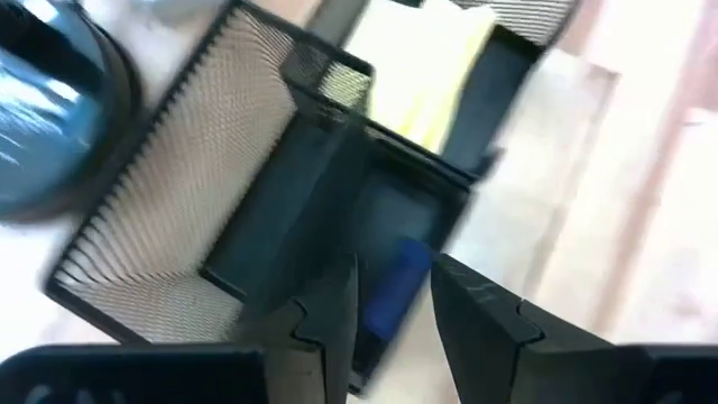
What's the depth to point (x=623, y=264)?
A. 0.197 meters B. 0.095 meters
A.

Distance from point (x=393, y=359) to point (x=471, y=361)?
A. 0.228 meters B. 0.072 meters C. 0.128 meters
C.

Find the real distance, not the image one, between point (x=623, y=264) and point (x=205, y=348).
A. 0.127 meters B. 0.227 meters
B.

